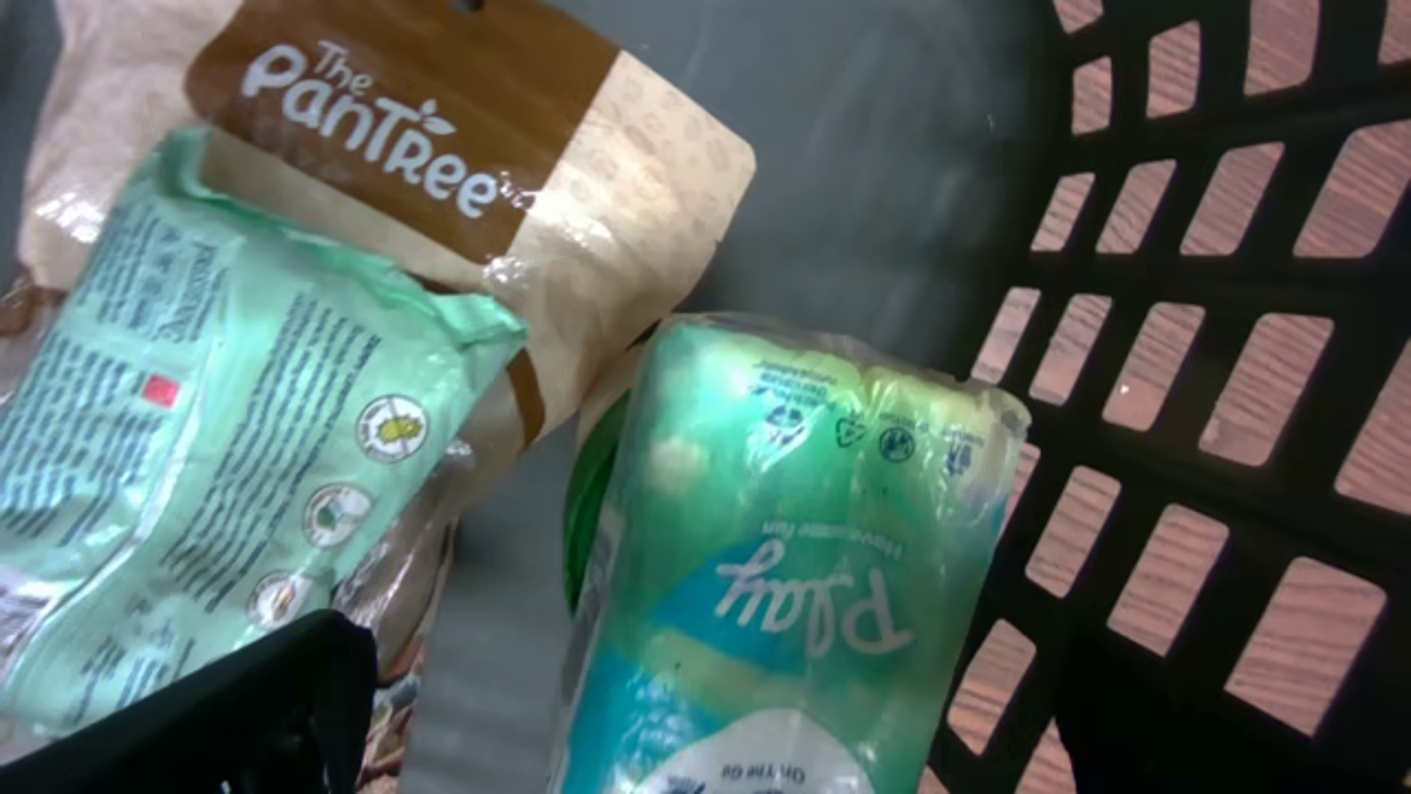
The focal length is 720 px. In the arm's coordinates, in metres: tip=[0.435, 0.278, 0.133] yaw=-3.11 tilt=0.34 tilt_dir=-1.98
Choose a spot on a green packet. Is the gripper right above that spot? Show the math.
Green packet: at (232, 417)
Spot straight below the gripper: (701, 652)
Offset right in the picture ~ -0.081 m
Offset up in the picture ~ 0.024 m
Picture right, in the arm's axes = (cos(yaw), sin(yaw)) = (cos(-3.11), sin(-3.11)) = (-1.000, -0.032)
Picture up, in the arm's axes = (-sin(yaw), cos(yaw)) = (0.032, -1.000)
Move = offset right * picture right + offset up * picture up = -0.081 * (-1.000, -0.032) + 0.024 * (0.032, -1.000) = (0.082, -0.021) m
Target = tip + move = (0.435, 0.278) + (0.082, -0.021) = (0.517, 0.257) m
Distance to move = sqrt(0.082**2 + (-0.021)**2) = 0.085 m
Lined up (within 0.02 m)? 0.085 >= 0.02, so no
